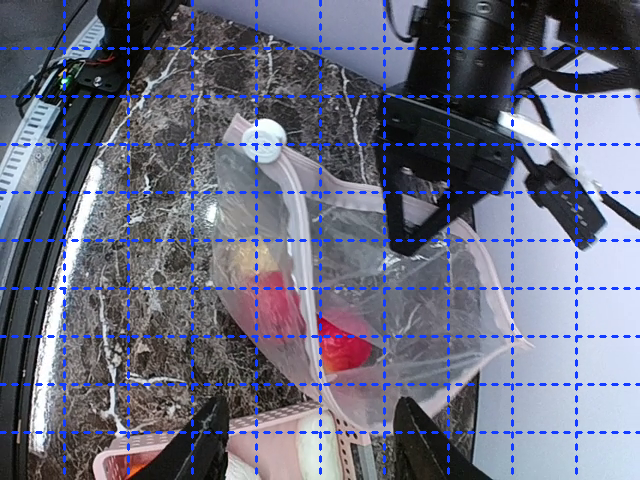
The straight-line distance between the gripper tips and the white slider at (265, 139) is 101 mm.
